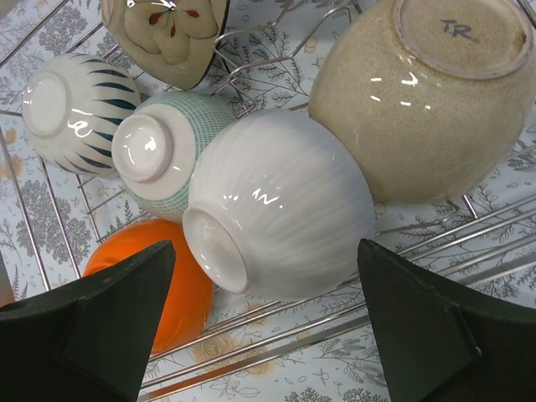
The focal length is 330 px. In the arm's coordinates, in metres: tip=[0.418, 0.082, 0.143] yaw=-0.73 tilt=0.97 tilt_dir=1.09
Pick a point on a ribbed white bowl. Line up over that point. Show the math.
Ribbed white bowl: pixel (275, 201)
Going straight down, the gripper lands at: (268, 246)
Error right in the image ≈ 0.004 m
Error up in the image ≈ 0.021 m
Image right, in the arm's axes = (cos(yaw), sin(yaw)) = (cos(-0.73), sin(-0.73)) = (0.745, -0.667)
Image up, in the arm's axes = (-sin(yaw), cos(yaw)) = (0.667, 0.745)
Move = error right * image right + error up * image up = 0.004 * (0.745, -0.667) + 0.021 * (0.667, 0.745) = (0.017, 0.013) m
Target = tip + move = (0.418, 0.082) + (0.017, 0.013) = (0.435, 0.095) m
Length of the move = sqrt(0.017^2 + 0.013^2) = 0.021 m
Lined up already (within 0.02 m)? 0.021 >= 0.02, so no
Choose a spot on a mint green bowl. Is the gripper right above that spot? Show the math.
Mint green bowl: pixel (159, 160)
Going straight down, the gripper lands at: (268, 246)
Error right in the image ≈ -0.093 m
Error up in the image ≈ 0.054 m
Image right, in the arm's axes = (cos(yaw), sin(yaw)) = (cos(-0.73), sin(-0.73)) = (0.745, -0.667)
Image up, in the arm's axes = (-sin(yaw), cos(yaw)) = (0.667, 0.745)
Move = error right * image right + error up * image up = -0.093 * (0.745, -0.667) + 0.054 * (0.667, 0.745) = (-0.033, 0.102) m
Target = tip + move = (0.418, 0.082) + (-0.033, 0.102) = (0.385, 0.184) m
Length of the move = sqrt((-0.033)^2 + 0.102^2) = 0.107 m
Lined up (within 0.02 m)? 0.107 >= 0.02, so no
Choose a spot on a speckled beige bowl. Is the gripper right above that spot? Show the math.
Speckled beige bowl: pixel (419, 108)
Going straight down, the gripper lands at: (268, 246)
Error right in the image ≈ 0.066 m
Error up in the image ≈ 0.059 m
Image right, in the arm's axes = (cos(yaw), sin(yaw)) = (cos(-0.73), sin(-0.73)) = (0.745, -0.667)
Image up, in the arm's axes = (-sin(yaw), cos(yaw)) = (0.667, 0.745)
Move = error right * image right + error up * image up = 0.066 * (0.745, -0.667) + 0.059 * (0.667, 0.745) = (0.089, 0.000) m
Target = tip + move = (0.418, 0.082) + (0.089, 0.000) = (0.507, 0.082) m
Length of the move = sqrt(0.089^2 + 0.000^2) = 0.089 m
Lined up (within 0.02 m)? 0.089 >= 0.02, so no
